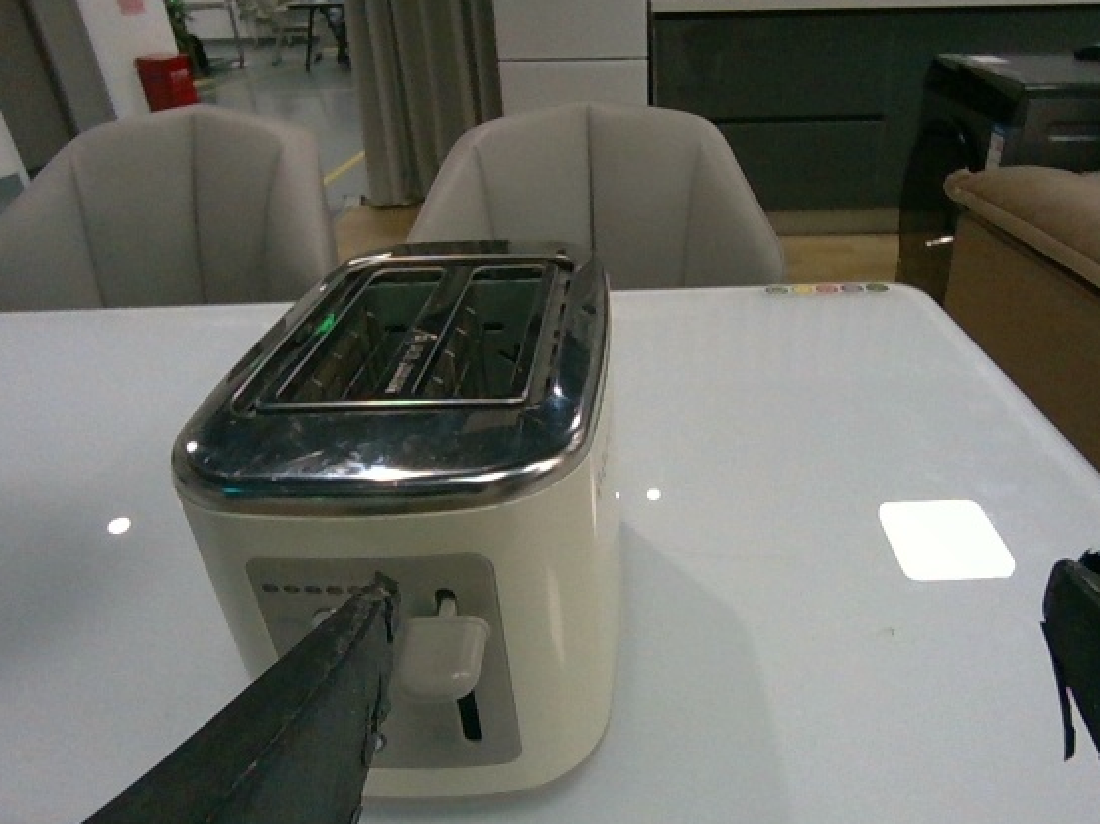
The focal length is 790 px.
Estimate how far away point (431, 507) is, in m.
0.251
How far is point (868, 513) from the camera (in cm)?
53.3
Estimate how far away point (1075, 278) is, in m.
1.285
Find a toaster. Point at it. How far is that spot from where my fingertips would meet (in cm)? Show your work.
Where the fingertips would meet: pixel (686, 587), depth ~ 10.0 cm
Toaster: pixel (408, 431), depth ~ 27.0 cm
Ahead = object depth - fingertip depth = 27.0 - 10.0 = 17.0 cm
Right of the fingertips ~ -8.2 cm
Down from the fingertips ~ -1.5 cm
Distance = sqrt(ahead**2 + right**2 + down**2) = sqrt(17.0**2 + (-8.2)**2 + (-1.5)**2) = 18.9 cm
